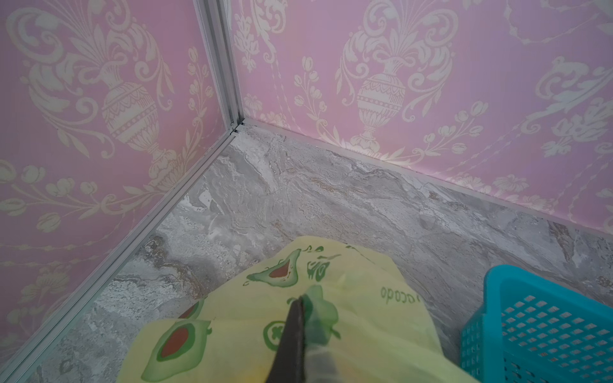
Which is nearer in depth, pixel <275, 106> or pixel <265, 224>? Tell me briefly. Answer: Closer: pixel <265, 224>
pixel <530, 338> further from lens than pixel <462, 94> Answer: No
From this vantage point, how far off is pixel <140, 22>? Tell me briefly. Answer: 29.7 cm.
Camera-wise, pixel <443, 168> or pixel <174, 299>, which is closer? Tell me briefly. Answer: It looks like pixel <174, 299> is nearer.
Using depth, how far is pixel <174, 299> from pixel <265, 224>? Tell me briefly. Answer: 15.3 cm or so.
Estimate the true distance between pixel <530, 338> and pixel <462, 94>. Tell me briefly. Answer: Close to 31.7 cm.
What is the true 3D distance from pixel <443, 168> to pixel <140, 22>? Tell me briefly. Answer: Approximately 55.7 cm.
